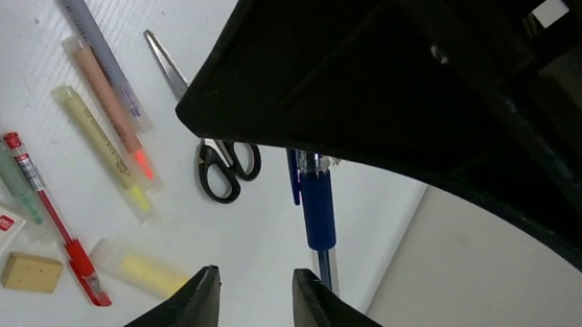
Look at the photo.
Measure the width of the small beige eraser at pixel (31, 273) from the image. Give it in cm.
2.4 cm.
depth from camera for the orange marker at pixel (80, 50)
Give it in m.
0.249 m.
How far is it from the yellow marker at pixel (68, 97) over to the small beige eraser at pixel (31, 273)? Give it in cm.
11.6 cm.
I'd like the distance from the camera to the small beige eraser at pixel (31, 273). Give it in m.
0.269 m.
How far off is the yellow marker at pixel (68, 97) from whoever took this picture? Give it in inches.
10.0 in.
